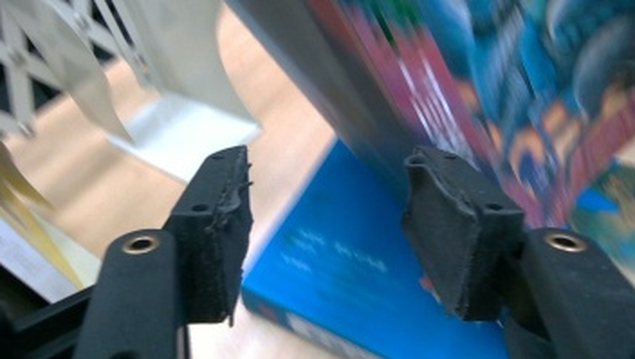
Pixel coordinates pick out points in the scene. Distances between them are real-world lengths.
**Distance, pixel (623, 307) to pixel (148, 71)?**
About 419 mm apart.

**Is it more than 360 mm from the camera to pixel (529, 192)? True or false?**
false

**How much extra distance from the camera does pixel (2, 85) have compared with pixel (336, 350)?**
Depth difference is 1582 mm.

**Looking at this photo, would you say pixel (623, 307) is nearer to the camera than pixel (267, 303)? True or false?**
true

**distance from camera to pixel (520, 222)?**
77 mm, roughly.

**Can you estimate how far pixel (267, 303) is from pixel (520, 222)?**
It comes to 163 mm.

**What's the depth to pixel (148, 71)?**
The depth is 393 mm.

